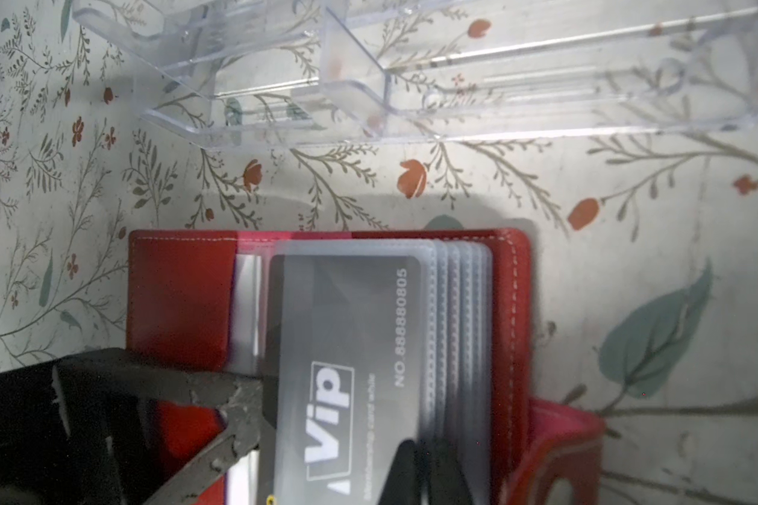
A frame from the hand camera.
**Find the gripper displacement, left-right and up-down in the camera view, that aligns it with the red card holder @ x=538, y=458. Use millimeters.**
22 right, then 12 up

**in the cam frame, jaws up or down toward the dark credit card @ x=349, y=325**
up

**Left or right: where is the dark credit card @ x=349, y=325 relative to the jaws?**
left

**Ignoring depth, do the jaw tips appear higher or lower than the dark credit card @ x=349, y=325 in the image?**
lower

